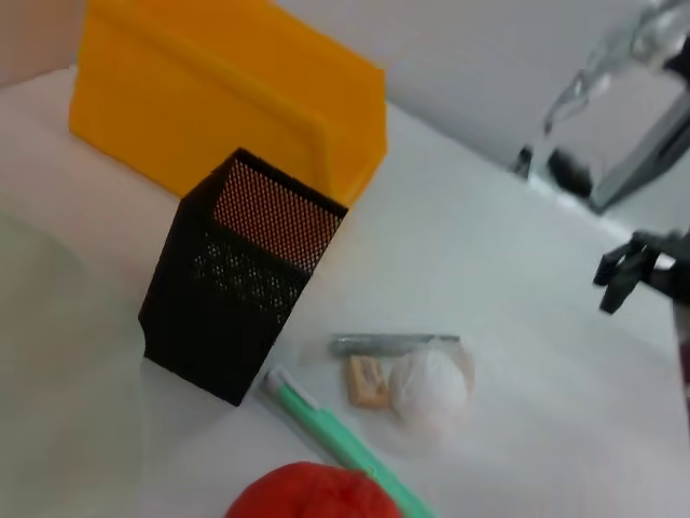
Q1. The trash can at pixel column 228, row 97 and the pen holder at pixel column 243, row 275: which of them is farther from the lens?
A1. trash can

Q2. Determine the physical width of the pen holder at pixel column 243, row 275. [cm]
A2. 6.9

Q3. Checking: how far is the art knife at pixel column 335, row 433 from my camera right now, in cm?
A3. 37.4

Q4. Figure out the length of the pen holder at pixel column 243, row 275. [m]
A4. 0.126

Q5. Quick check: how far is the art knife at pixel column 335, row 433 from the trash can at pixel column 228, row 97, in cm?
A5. 21.9

